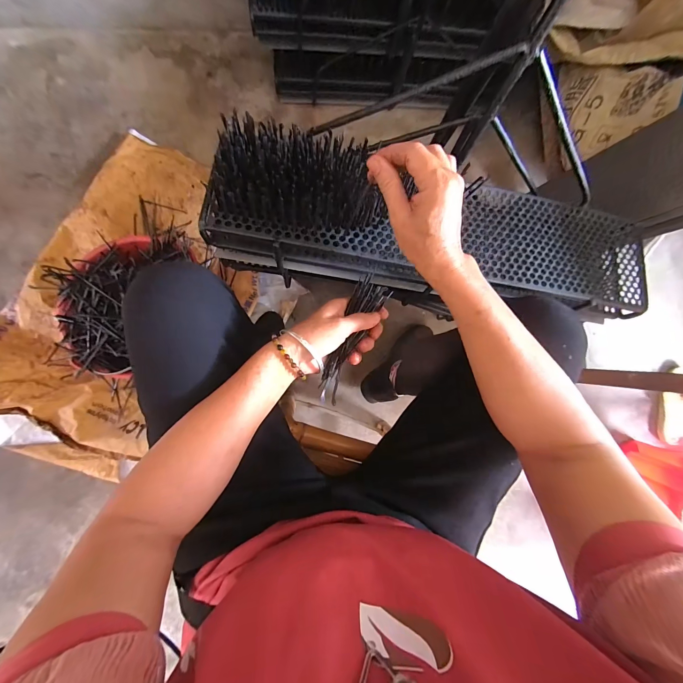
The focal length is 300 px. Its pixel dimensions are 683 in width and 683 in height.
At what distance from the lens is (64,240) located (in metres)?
0.72

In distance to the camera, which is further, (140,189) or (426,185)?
(140,189)

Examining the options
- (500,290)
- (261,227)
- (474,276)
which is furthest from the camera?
(500,290)

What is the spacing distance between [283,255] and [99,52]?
92.3cm

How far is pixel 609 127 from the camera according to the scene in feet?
2.17

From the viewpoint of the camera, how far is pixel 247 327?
14.54 inches

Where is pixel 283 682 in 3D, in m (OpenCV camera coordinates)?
(-0.032, 0.190, 0.166)

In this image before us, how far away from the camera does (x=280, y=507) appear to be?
0.40 m

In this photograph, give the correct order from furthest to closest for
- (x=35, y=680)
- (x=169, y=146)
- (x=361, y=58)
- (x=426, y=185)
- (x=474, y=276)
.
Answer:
(x=169, y=146) > (x=361, y=58) > (x=474, y=276) > (x=426, y=185) > (x=35, y=680)

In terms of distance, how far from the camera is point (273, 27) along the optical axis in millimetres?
624

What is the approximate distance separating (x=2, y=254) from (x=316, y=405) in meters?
0.85

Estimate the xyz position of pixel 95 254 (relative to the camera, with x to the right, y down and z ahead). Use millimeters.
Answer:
(-468, -165, 567)

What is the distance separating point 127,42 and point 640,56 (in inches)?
48.88

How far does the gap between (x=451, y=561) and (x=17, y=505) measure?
1038 millimetres

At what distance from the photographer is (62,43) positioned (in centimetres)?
75.9

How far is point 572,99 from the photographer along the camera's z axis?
74.8 centimetres

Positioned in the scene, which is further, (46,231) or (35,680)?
(46,231)

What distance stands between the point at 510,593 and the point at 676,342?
3.932ft

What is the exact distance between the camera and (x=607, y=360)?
0.87 metres

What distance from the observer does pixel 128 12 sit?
2.408 feet

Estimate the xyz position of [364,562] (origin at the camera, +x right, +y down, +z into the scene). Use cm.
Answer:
(1.9, 18.2, 24.6)

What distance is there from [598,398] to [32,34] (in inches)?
73.34
